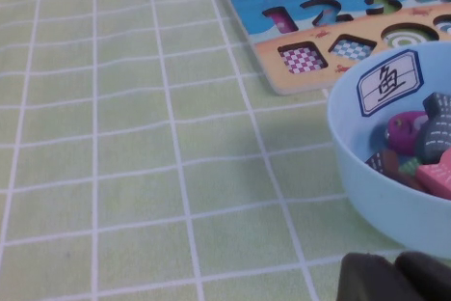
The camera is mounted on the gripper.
Vertical direction of the white handwritten label from the magenta fish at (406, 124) in the frame: up
Sliding the pale blue bowl at (429, 224) over to the magenta fish would move it in the image in this vertical direction: up.
